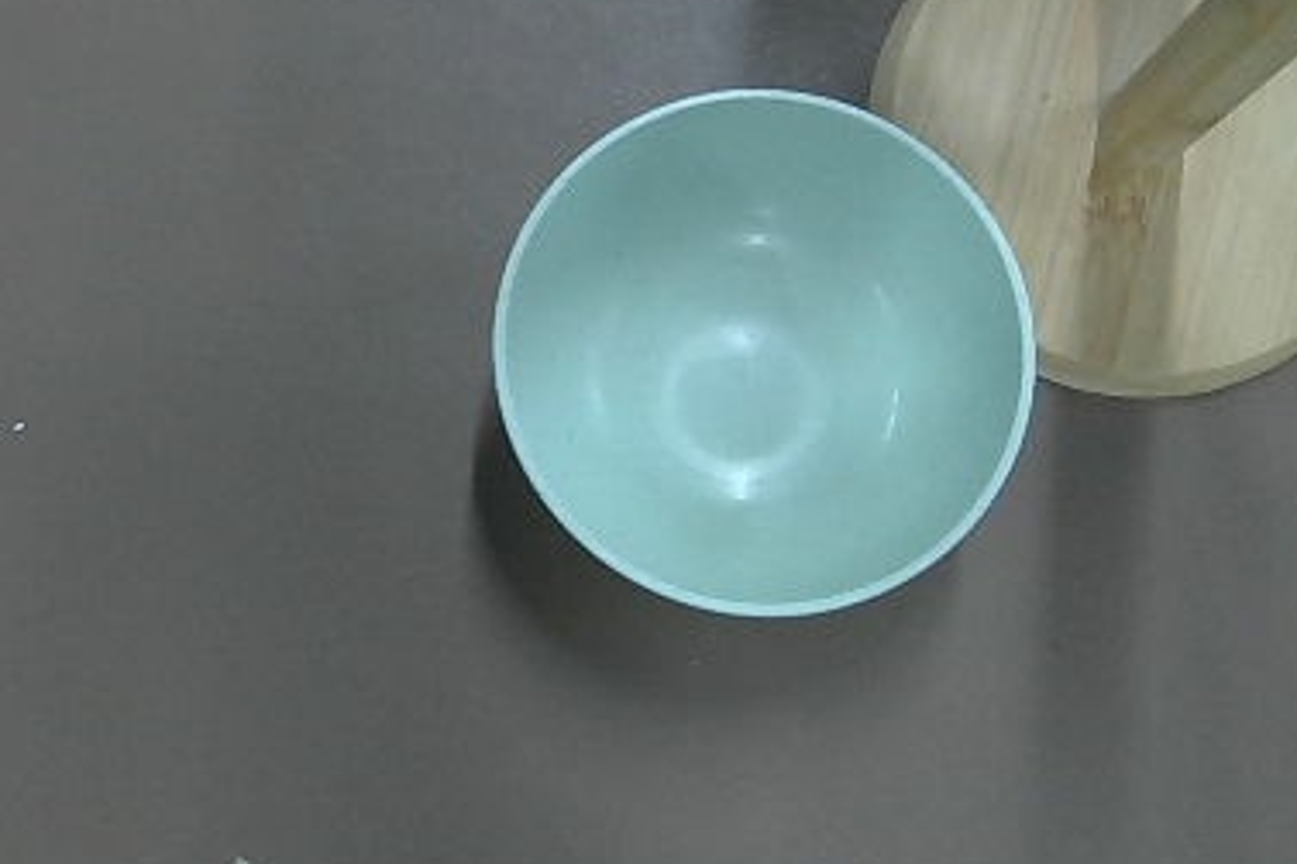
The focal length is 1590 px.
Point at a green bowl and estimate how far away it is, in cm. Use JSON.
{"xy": [765, 328], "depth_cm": 44.4}
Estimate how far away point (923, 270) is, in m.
0.421
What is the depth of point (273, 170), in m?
0.471
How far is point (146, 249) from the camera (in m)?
0.467
